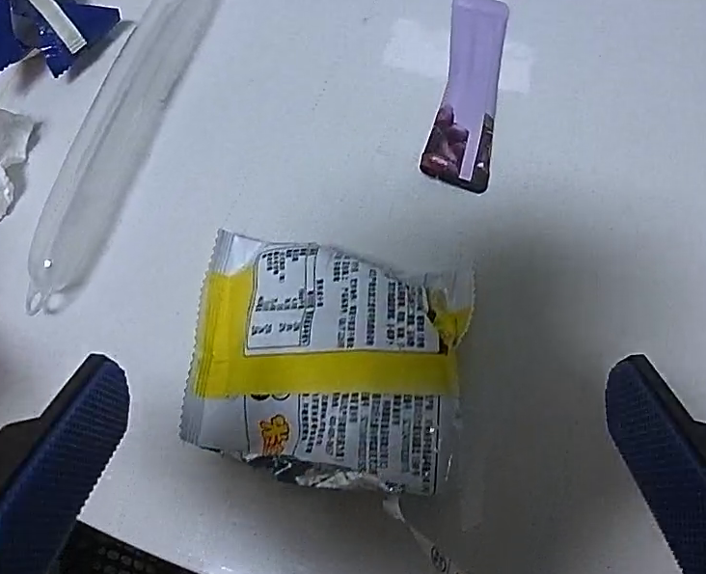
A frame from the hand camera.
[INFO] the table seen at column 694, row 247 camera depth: 20.6 cm
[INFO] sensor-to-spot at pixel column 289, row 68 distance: 24.7 cm
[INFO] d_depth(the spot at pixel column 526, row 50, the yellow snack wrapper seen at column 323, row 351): 6.9 cm
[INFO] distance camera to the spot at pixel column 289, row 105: 24.0 cm
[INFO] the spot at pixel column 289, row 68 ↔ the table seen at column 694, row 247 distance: 18.7 cm
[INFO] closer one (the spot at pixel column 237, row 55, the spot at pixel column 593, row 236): the spot at pixel column 593, row 236
